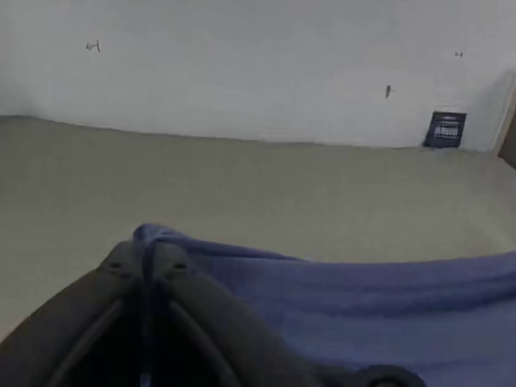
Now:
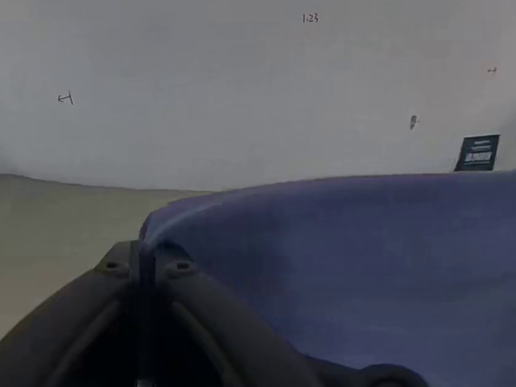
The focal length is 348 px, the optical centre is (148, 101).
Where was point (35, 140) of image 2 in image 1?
[59, 84]
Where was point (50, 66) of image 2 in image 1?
[83, 16]
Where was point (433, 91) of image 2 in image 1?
[406, 66]
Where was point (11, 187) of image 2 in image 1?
[33, 125]
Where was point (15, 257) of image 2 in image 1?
[41, 177]
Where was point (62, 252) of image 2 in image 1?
[85, 174]
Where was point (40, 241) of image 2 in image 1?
[64, 166]
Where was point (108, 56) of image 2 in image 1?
[136, 11]
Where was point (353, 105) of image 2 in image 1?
[337, 70]
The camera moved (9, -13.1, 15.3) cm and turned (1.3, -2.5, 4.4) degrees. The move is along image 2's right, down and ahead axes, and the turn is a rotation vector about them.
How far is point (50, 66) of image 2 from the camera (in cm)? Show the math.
Match in image 1: (83, 16)
Lens distortion: small
With the camera's turn undone = (83, 16) rotated by (-1.3, 2.5, -4.4) degrees = (93, 30)
Disparity in x = 93 - 50 = 43 px
Pixels from centre = 93 - 148 = -55 px
Depth = (focal length * move right - pixels from centre * move ahead) / disparity = (348 * 9 - (-55) * 15.3) / 43 = (3132 - (-841.5)) / 43 = 3973.5 / 43 = 92.4 cm
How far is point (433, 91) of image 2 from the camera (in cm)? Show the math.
Match in image 1: (406, 66)
Lens distortion: too large to triangulate
Estimated depth ≈ 73.1 cm
